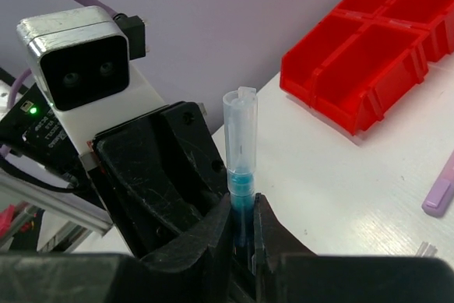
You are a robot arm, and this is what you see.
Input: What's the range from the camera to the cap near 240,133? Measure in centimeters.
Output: about 10.9 centimeters
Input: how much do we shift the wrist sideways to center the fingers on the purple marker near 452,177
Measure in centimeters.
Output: 24.9 centimeters to the right
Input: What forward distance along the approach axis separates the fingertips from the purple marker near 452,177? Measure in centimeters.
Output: about 14.9 centimeters
